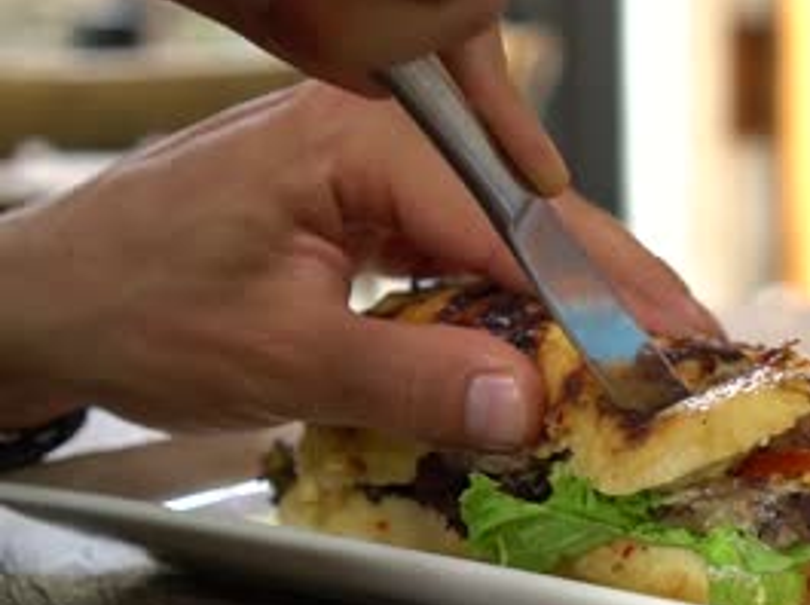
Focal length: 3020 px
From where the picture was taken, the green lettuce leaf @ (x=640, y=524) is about 726 millimeters away.
